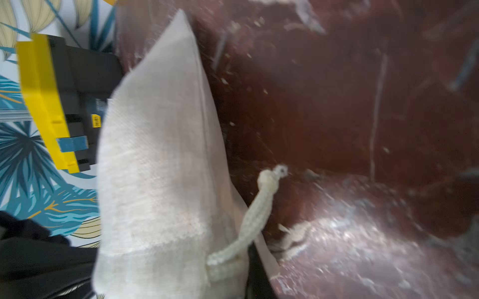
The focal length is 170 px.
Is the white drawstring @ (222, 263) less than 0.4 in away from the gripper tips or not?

no

